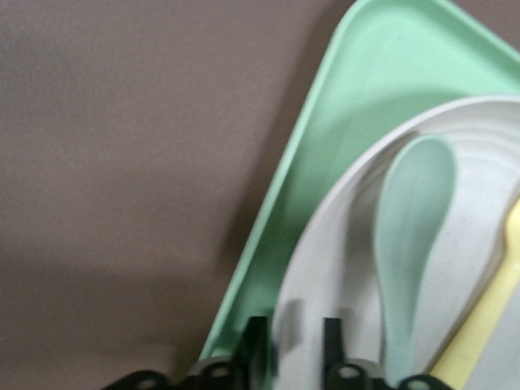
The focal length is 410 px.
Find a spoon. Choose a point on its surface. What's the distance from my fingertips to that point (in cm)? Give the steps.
Where the fingertips would meet: pixel (295, 358), depth: about 16.4 cm
Spoon: pixel (417, 190), depth: about 15.5 cm
Ahead = object depth - fingertip depth = 15.5 - 16.4 = -0.9 cm
Right of the fingertips: about 4.7 cm
Down from the fingertips: about -6.7 cm
Total distance = sqrt(ahead^2 + right^2 + down^2) = sqrt((-0.9)^2 + 4.7^2 + (-6.7)^2) = 8.2 cm
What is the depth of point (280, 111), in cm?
16.4
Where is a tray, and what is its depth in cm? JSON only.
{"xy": [406, 52], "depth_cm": 17.2}
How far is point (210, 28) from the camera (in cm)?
15.0
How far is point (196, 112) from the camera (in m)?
0.152
